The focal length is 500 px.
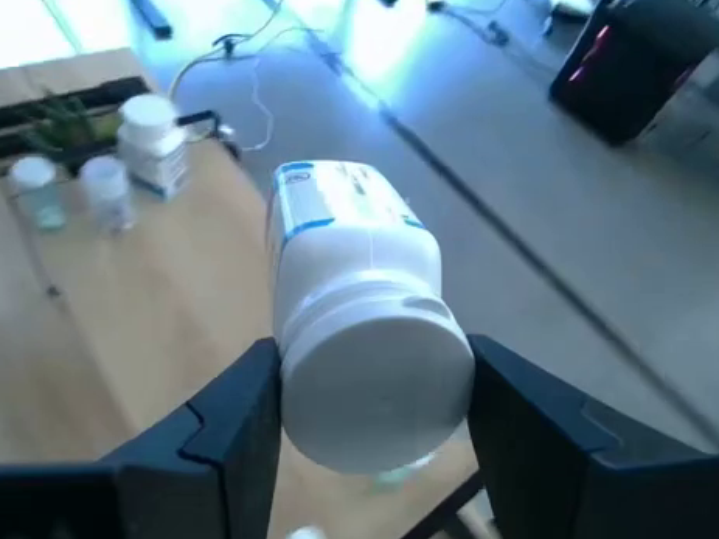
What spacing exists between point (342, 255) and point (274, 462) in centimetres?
4.3

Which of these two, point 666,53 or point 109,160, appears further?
point 666,53

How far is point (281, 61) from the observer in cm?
239.2

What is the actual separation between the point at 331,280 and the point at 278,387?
2.5cm

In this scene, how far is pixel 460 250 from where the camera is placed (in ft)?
6.309

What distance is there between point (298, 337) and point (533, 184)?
2358 mm

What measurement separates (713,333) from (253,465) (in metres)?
2.378

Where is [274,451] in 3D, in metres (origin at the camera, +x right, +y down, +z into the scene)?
(-0.016, 0.034, 0.092)

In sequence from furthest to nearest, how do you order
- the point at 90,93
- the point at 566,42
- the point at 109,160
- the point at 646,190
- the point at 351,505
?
the point at 566,42 → the point at 646,190 → the point at 90,93 → the point at 109,160 → the point at 351,505

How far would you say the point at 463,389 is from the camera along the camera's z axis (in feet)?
0.314

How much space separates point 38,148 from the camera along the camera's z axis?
619mm

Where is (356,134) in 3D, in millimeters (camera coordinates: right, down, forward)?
(-17, -586, 2193)

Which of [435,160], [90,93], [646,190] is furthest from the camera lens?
[646,190]

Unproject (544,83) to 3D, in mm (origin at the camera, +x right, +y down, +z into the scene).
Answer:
(1010, -1024, 2832)

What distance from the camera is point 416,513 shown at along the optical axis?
13.63 inches

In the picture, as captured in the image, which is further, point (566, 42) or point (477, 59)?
point (566, 42)

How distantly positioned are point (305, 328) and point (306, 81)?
7.968 feet

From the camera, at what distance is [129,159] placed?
421 millimetres

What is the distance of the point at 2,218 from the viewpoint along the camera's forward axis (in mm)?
563

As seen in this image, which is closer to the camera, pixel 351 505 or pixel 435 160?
pixel 351 505

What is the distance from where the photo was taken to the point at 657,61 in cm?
226.5

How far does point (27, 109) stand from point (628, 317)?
6.498 ft

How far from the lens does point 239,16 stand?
2574 mm
